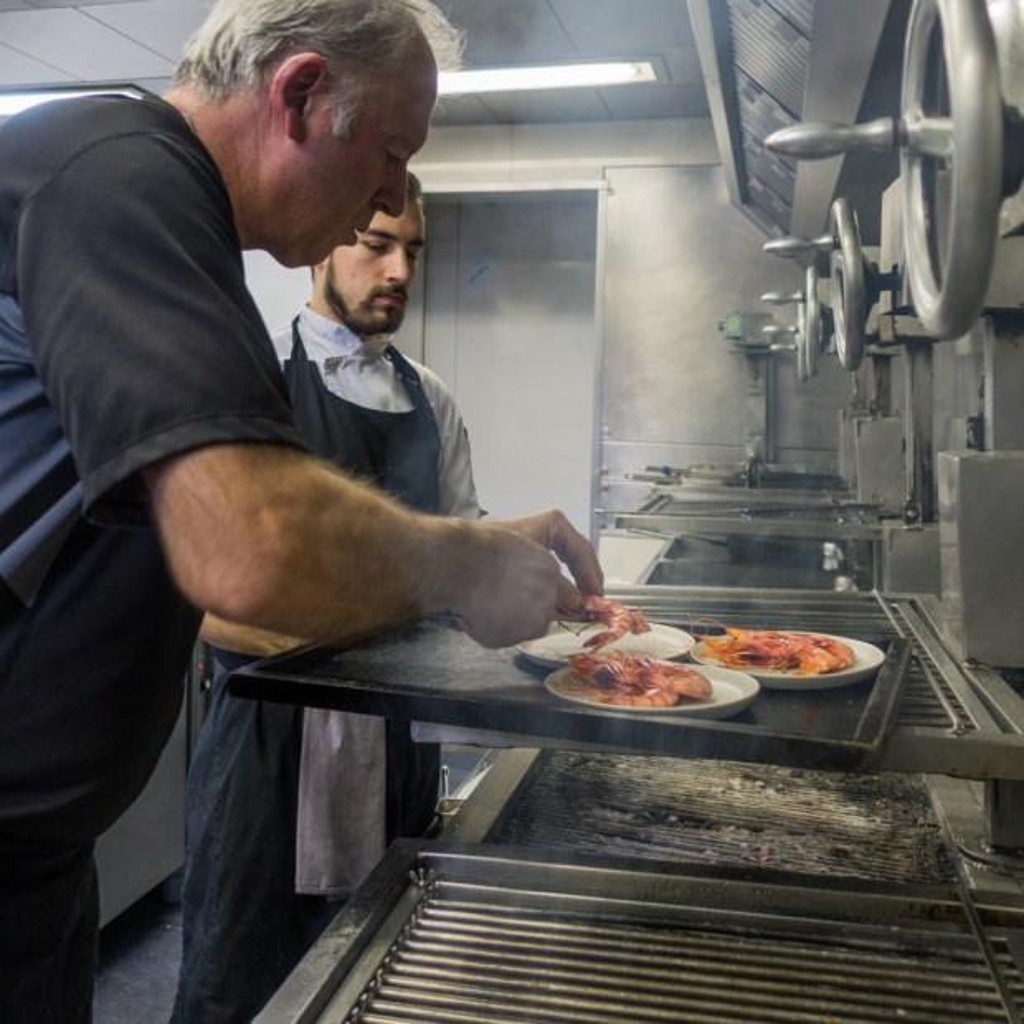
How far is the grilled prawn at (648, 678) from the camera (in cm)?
108.8
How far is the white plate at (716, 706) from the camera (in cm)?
104.2
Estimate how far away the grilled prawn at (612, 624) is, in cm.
141.8
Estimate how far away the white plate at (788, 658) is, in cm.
112.9
